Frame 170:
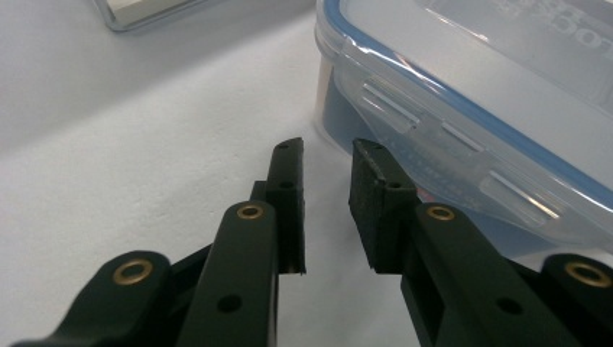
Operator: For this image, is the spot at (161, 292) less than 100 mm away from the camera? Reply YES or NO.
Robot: YES
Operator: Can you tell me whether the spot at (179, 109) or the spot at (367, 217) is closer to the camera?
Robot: the spot at (367, 217)
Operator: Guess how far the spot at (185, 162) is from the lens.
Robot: 144 mm
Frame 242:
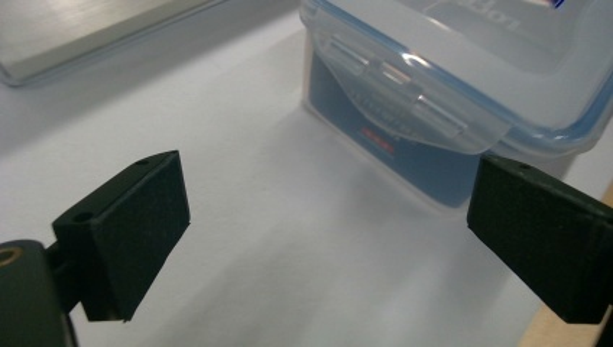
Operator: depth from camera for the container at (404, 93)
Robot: 121 mm
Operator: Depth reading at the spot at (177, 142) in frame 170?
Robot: 148 mm
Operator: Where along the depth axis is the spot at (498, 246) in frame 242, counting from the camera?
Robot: 85 mm
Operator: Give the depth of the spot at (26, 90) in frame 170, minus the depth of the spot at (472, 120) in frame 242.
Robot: 42 mm
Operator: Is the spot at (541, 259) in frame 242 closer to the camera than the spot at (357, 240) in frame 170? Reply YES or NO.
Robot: YES
